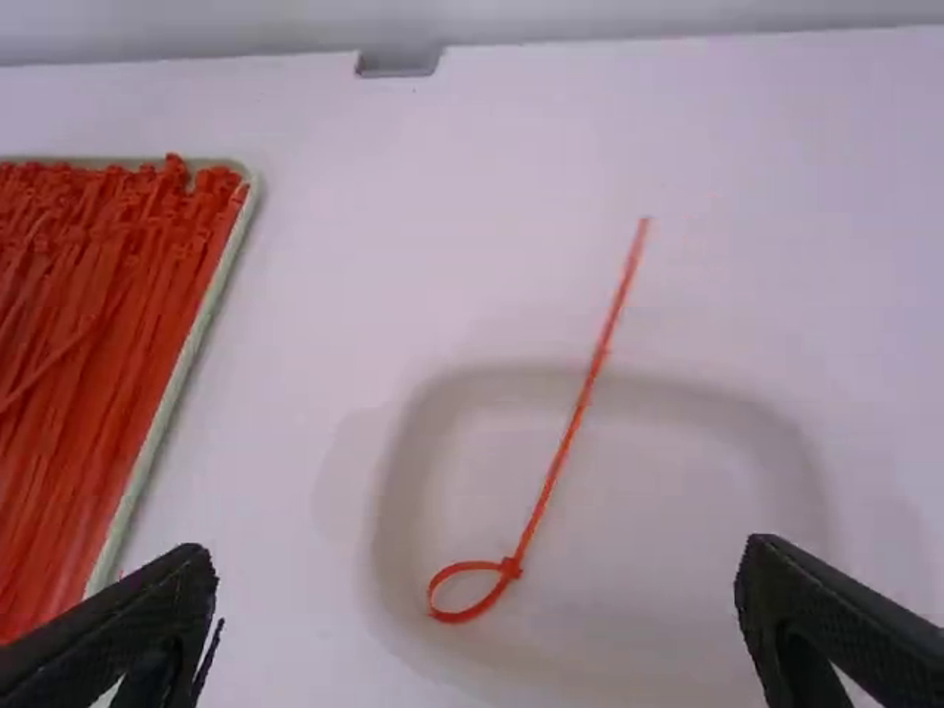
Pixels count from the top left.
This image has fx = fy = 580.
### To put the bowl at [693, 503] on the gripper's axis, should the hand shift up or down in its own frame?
Down

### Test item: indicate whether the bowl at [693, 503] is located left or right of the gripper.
Right

